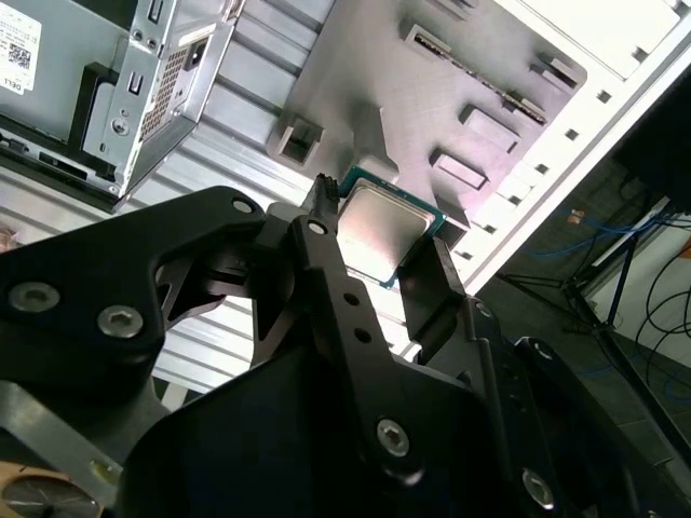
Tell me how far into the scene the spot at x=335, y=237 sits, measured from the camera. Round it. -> Somewhere near 4 inches.
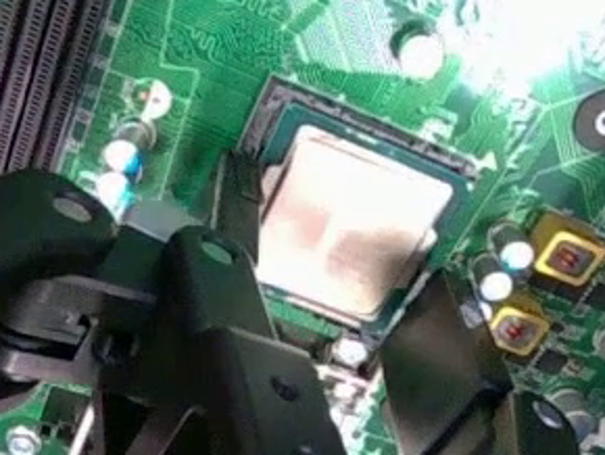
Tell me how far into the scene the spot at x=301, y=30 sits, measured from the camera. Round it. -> Somewhere near 6 inches.
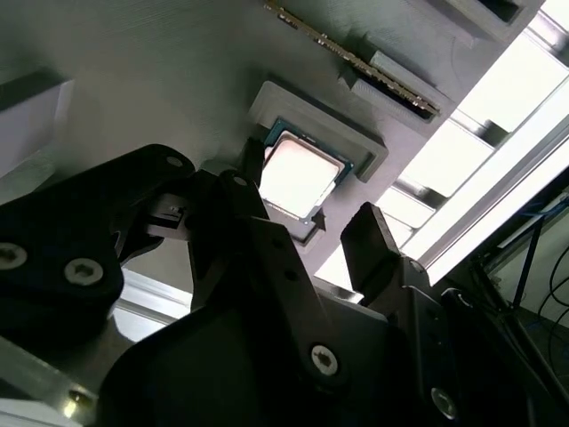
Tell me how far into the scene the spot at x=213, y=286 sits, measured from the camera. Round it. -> Somewhere near 4 inches.
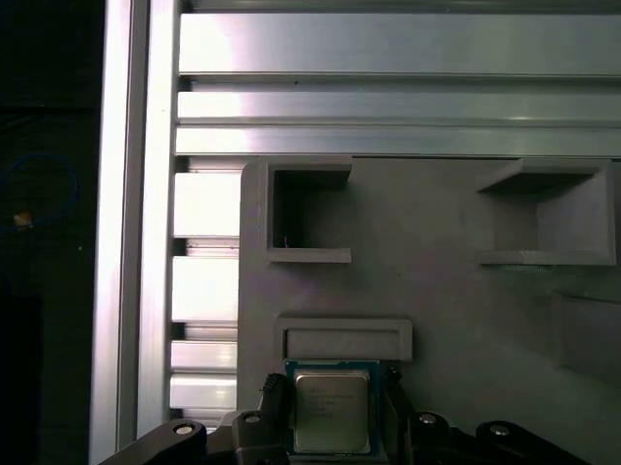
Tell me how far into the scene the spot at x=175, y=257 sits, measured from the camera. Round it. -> Somewhere near 7 inches.
